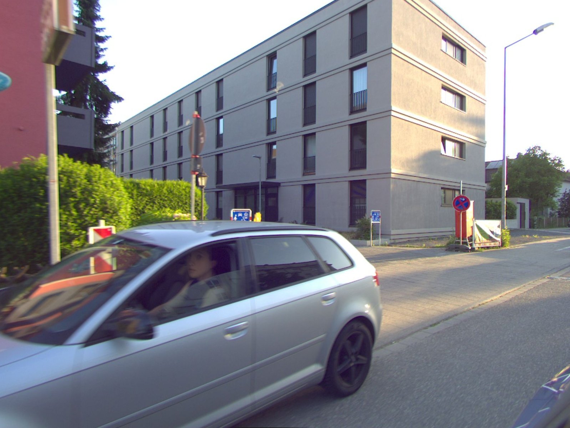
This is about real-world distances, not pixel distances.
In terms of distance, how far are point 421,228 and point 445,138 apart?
7.27m

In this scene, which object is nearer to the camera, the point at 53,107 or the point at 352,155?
the point at 53,107

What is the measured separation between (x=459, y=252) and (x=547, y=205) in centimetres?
3625

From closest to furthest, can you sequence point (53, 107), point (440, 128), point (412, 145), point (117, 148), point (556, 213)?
point (53, 107)
point (412, 145)
point (440, 128)
point (556, 213)
point (117, 148)

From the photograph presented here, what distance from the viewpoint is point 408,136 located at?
18065 mm

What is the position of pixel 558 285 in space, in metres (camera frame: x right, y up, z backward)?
(5.58, -1.41, -7.51)

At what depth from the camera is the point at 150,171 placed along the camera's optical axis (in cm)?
3896

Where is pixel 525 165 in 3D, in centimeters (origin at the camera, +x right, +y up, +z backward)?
(2700, 524, -4101)

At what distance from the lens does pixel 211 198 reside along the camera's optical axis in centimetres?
2907

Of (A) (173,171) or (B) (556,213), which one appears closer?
(A) (173,171)

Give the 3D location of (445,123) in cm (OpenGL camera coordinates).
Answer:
(918, 500, -2069)

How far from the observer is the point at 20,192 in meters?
5.43

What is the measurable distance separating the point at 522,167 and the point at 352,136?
32559 mm

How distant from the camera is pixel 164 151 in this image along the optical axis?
36.3 m

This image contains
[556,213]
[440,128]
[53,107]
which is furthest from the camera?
[556,213]

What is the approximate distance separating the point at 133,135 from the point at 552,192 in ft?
164

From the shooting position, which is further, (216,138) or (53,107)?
(216,138)

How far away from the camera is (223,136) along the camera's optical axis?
1091 inches

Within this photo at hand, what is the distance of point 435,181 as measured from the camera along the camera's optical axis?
20037 mm

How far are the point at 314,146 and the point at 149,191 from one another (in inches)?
548

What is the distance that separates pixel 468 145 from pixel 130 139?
37534mm

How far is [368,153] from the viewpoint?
1803cm

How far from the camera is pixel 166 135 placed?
35247 mm
